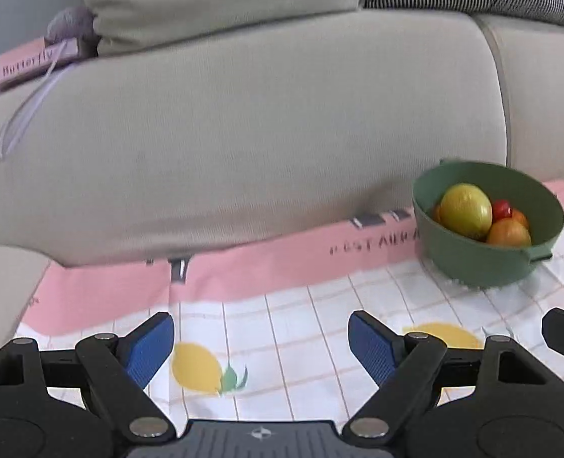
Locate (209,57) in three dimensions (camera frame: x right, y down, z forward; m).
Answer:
(-0.095, -0.228, 0.458)

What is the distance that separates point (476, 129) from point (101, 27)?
592 mm

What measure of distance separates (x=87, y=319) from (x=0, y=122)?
0.334 m

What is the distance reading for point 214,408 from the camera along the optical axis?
1.008 ft

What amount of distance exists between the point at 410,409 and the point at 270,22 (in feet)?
1.750

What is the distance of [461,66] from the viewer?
492 millimetres

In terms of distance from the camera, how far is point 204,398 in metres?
0.315

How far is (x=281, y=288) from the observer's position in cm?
42.5

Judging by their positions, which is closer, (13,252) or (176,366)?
(176,366)

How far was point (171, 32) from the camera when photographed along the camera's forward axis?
459mm

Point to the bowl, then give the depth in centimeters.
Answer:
(545, 208), 38.6 centimeters

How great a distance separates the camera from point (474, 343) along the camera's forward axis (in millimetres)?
328

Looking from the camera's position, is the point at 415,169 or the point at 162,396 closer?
the point at 162,396

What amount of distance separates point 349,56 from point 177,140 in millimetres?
260

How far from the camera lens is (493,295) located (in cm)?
37.1

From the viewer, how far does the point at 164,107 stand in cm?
45.9

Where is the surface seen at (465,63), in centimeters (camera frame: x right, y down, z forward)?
(28.7, -25.4, 49.2)
